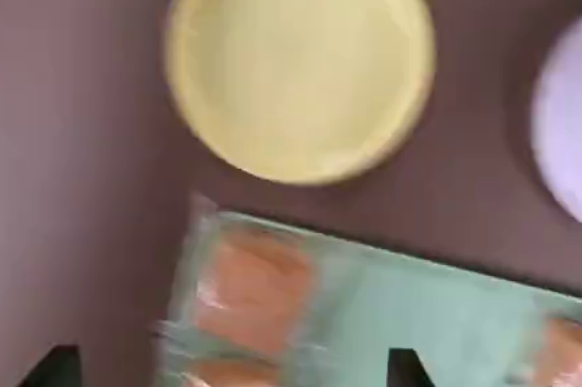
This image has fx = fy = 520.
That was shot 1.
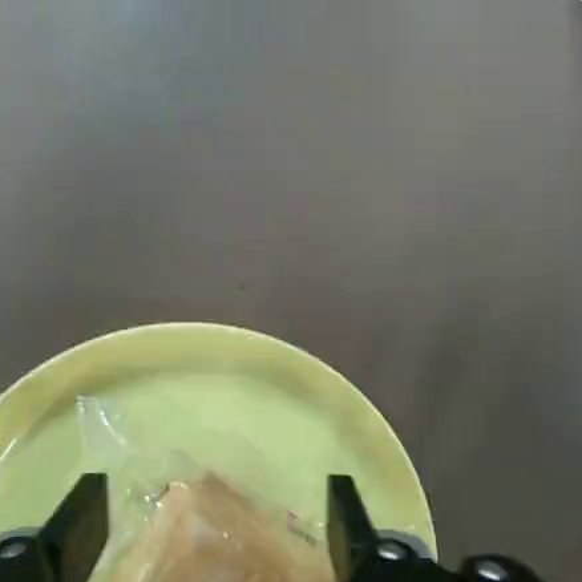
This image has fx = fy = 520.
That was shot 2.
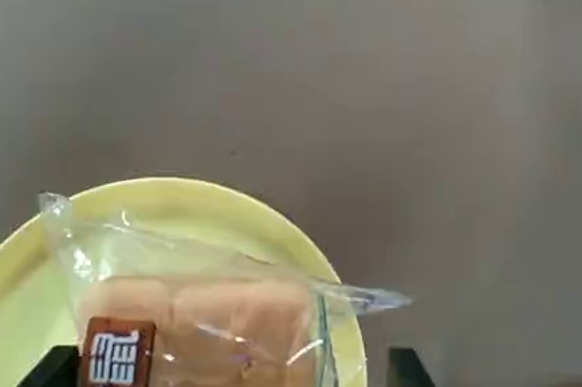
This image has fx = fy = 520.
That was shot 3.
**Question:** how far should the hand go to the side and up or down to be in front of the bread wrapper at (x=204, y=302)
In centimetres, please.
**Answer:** 0.9 centimetres left, then 1.9 centimetres up

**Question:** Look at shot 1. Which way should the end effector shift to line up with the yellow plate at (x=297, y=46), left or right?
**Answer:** right

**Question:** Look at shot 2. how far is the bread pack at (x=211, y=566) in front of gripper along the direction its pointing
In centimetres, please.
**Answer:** about 2.5 centimetres

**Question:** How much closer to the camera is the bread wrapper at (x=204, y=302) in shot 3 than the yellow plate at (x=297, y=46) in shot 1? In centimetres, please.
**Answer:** 23.9 centimetres

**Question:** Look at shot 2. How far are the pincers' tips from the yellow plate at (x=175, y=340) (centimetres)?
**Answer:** about 6.1 centimetres

